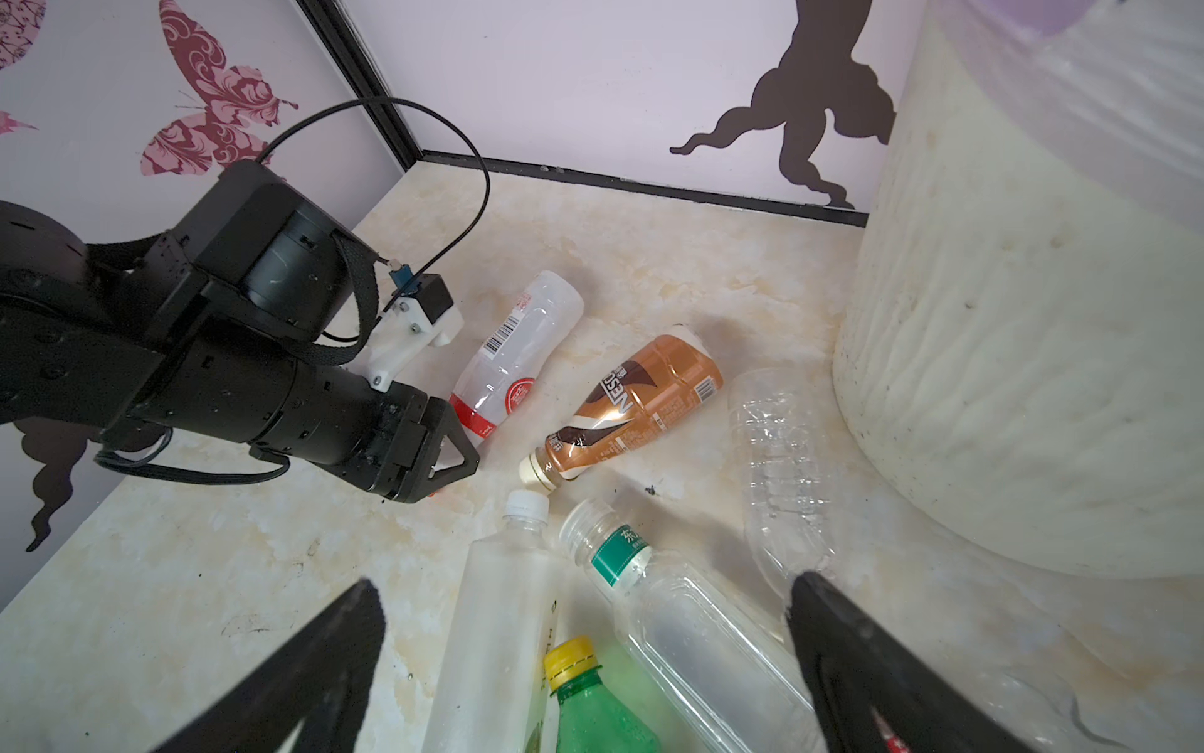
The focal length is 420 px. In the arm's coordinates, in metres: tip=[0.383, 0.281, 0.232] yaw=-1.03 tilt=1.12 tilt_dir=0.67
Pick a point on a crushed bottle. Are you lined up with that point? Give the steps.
Crushed bottle: at (781, 469)
Going straight down, the gripper lands at: (660, 653)
Error right in the picture ~ 0.094 m
Error up in the picture ~ 0.101 m
Picture right, in the arm's axes = (cos(yaw), sin(yaw)) = (cos(-1.03), sin(-1.03)) = (0.515, -0.857)
Picture up, in the arm's axes = (-sin(yaw), cos(yaw)) = (0.857, 0.515)
Move = error right * picture right + error up * picture up = 0.094 * (0.515, -0.857) + 0.101 * (0.857, 0.515) = (0.135, -0.029) m
New position = tip + move = (0.383, 0.281) + (0.135, -0.029) = (0.518, 0.252) m
Distance to move = sqrt(0.135**2 + (-0.029)**2) = 0.138 m
Lined up (within 0.02 m)? 0.138 >= 0.02, so no
